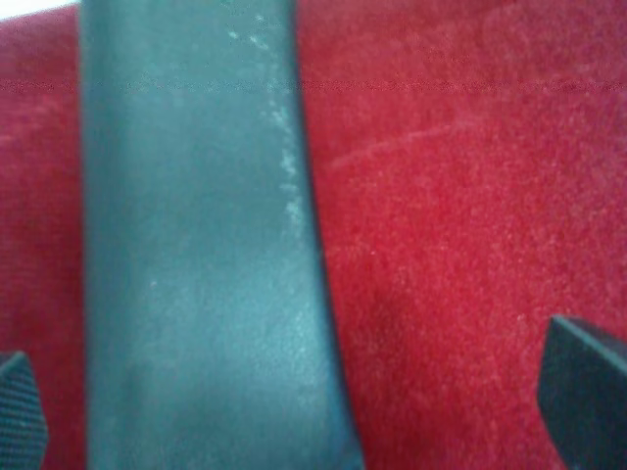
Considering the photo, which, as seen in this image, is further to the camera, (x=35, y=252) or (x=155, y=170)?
(x=35, y=252)

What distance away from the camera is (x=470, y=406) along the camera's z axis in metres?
0.175

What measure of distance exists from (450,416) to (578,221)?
2.81 inches

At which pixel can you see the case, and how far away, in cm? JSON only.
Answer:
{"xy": [196, 245], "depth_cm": 16.2}

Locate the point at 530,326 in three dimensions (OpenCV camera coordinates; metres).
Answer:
(0.063, 0.023, 0.179)

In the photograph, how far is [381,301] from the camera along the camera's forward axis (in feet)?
0.611

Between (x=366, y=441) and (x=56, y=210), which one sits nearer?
(x=366, y=441)

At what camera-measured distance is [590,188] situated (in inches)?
7.42

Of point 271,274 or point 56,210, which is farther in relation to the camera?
point 56,210

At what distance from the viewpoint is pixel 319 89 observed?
209 millimetres

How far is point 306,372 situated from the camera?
6.22 inches

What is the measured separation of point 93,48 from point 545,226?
14.7 cm

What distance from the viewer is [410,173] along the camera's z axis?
19.7 centimetres

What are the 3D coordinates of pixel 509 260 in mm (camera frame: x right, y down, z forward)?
(58, 4, 185)

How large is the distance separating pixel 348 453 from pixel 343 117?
0.359 feet

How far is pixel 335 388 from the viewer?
16.1 cm

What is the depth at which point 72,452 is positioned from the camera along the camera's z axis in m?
0.185

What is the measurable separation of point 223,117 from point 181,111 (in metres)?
0.012
